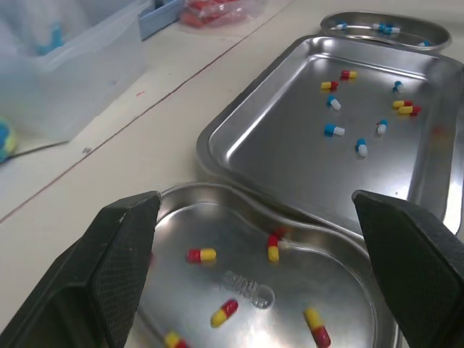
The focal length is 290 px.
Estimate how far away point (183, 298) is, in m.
0.185
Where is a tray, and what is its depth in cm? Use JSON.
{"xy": [266, 145], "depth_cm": 28.0}
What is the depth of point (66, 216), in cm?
22.8
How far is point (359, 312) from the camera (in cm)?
16.9
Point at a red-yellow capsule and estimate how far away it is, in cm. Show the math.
Position in the image: (272, 241)
Edges: (273, 235), (273, 262)
Size in pixels = 262 − 235 = 27 px
Actual size ≈ 1.9 cm
Depth = focal length × actual size ÷ size in pixels = 290 × 1.9 ÷ 27 = 20.4 cm
